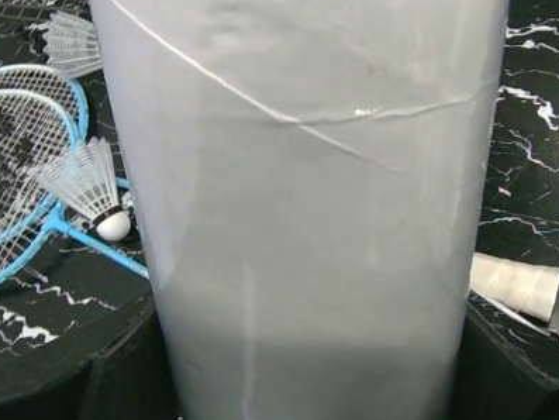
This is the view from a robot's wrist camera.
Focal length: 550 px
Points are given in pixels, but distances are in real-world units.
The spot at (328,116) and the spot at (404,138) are 1.1 centimetres apart.
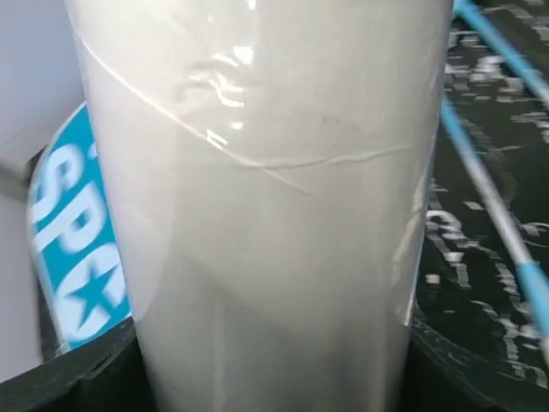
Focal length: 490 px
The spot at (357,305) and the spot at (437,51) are 4.1 centimetres apart.
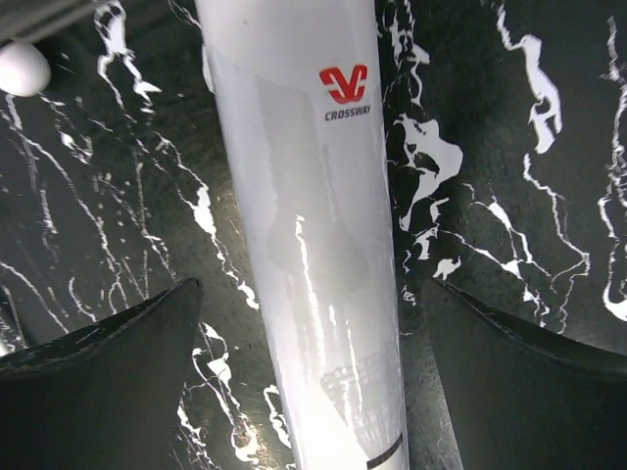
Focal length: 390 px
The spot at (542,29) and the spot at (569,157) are 5.9 centimetres apart.
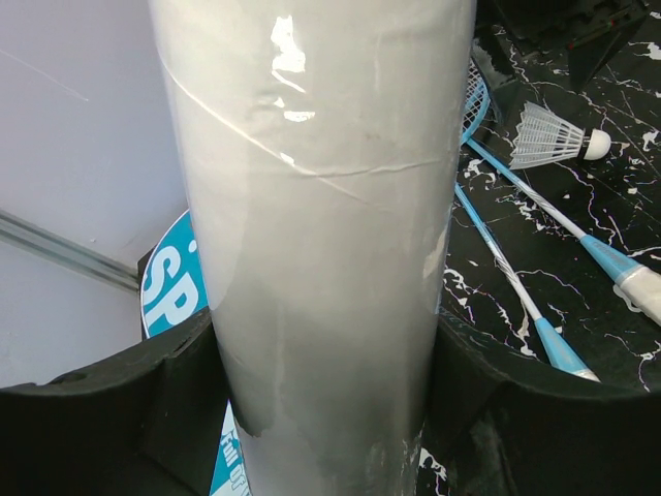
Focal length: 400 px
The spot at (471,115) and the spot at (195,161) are 45.4 centimetres apart.
